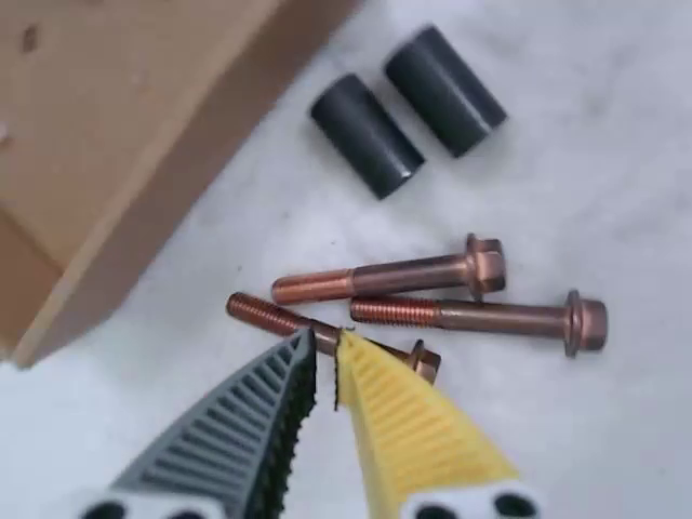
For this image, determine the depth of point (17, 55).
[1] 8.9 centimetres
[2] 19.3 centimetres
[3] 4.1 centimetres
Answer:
[2]
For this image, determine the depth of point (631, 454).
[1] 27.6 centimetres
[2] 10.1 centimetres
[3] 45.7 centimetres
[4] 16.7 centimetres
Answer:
[4]
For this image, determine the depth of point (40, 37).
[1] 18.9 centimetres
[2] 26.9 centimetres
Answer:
[1]
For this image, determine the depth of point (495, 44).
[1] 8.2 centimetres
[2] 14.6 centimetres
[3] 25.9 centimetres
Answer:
[2]
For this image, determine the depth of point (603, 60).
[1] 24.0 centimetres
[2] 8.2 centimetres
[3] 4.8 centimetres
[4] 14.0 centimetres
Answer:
[4]
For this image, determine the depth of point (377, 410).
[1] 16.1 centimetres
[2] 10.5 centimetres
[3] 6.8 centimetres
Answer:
[2]
